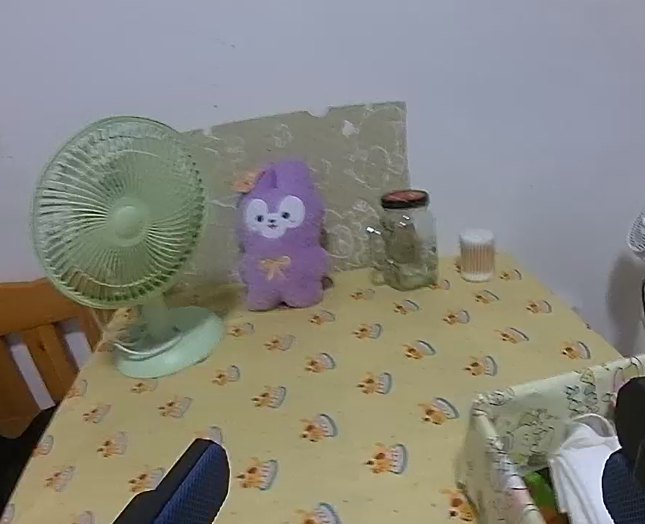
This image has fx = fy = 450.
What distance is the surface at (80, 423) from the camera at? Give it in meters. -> 0.48
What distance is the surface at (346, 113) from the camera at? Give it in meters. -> 0.70
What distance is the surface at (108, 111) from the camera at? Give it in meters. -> 0.67
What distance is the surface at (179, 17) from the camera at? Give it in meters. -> 0.63
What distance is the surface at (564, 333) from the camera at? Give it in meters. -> 0.49
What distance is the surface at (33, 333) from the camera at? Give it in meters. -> 0.76
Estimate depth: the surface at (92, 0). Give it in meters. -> 0.60
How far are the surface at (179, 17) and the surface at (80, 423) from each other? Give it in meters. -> 0.60
